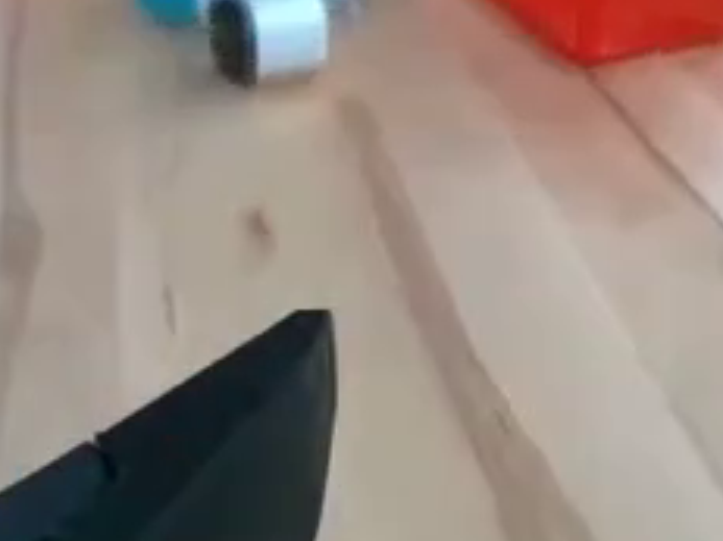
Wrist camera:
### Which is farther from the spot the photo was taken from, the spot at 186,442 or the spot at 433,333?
The spot at 433,333, it's more distant.

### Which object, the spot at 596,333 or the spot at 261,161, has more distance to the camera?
It's the spot at 261,161.

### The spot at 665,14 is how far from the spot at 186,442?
Estimated: 354 mm.

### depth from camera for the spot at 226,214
Around 318 mm.

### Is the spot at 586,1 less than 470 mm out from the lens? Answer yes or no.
Yes.

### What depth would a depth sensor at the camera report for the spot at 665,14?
About 386 mm.

